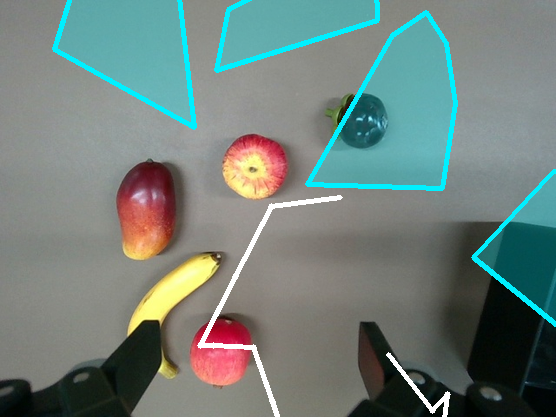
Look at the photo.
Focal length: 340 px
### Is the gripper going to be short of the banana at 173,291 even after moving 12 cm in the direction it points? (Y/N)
Y.

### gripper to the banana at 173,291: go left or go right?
Left.

